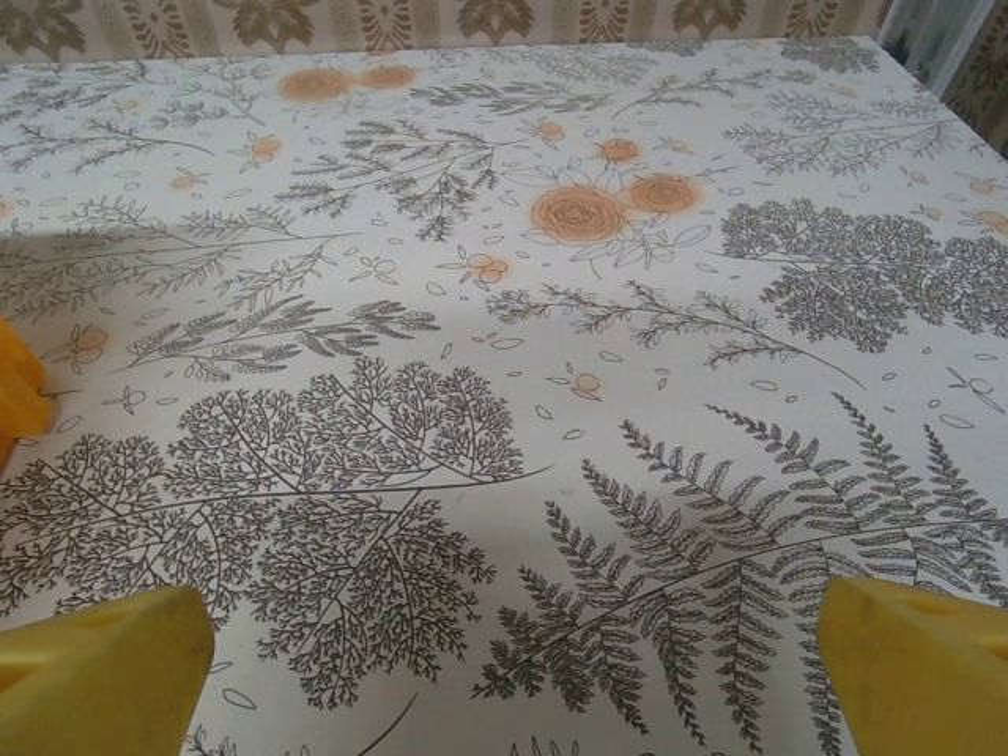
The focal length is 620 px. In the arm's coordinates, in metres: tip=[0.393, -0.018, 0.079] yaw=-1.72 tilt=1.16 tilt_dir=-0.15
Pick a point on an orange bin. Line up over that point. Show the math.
Orange bin: pixel (16, 394)
Spot straight below the gripper: (515, 716)
Error right in the picture ≈ -0.144 m
Error up in the picture ≈ 0.081 m
Picture right, in the arm's axes = (cos(yaw), sin(yaw)) = (cos(-1.72), sin(-1.72)) = (-0.149, -0.989)
Picture up, in the arm's axes = (-sin(yaw), cos(yaw)) = (0.989, -0.149)
Move = error right × picture right + error up × picture up = -0.144 × (-0.149, -0.989) + 0.081 × (0.989, -0.149) = (0.102, 0.130) m
Goal = tip + move = (0.393, -0.018) + (0.102, 0.130) = (0.495, 0.112) m
Length of the move = √(0.102² + 0.130²) = 0.165 m
Lined up before the move (within 0.02 m)? 0.165 ≥ 0.02, so no
